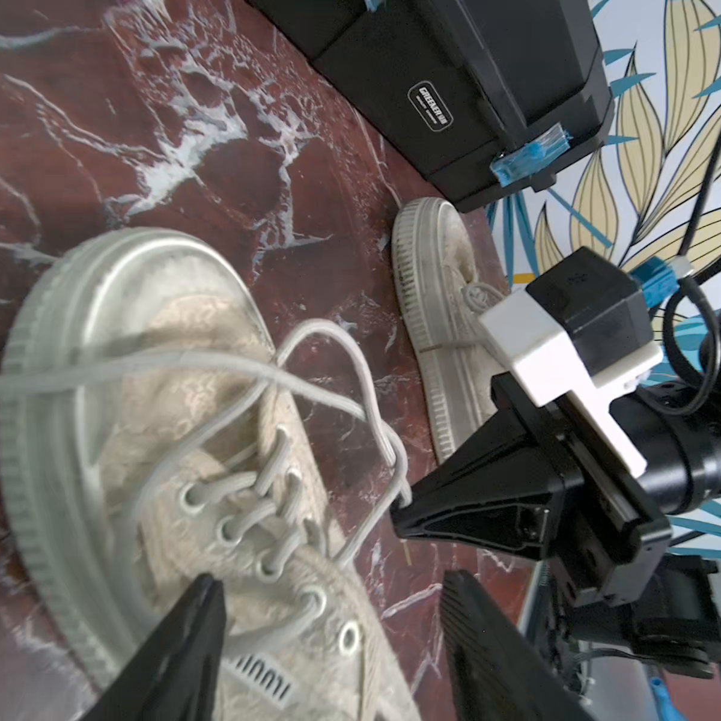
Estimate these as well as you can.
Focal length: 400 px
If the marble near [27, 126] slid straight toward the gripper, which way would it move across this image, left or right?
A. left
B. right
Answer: B. right
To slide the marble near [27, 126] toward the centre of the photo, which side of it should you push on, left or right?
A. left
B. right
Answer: A. left
